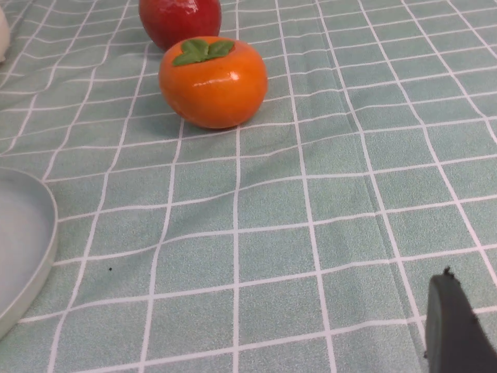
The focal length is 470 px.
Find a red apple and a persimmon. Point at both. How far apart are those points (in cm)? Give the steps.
Red apple: pixel (177, 19), depth ≈ 44.7 cm
Persimmon: pixel (212, 73), depth ≈ 34.6 cm
Offset in the image plane ≈ 9.4 cm
Depth offset = 44.7 - 34.6 = 10.1 cm
Total distance = √(offset in the image plane² + depth offset²) = √(9.4² + 10.1²) = 13.8 cm
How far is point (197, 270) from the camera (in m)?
0.275
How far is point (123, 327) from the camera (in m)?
0.252
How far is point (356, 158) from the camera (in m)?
0.337
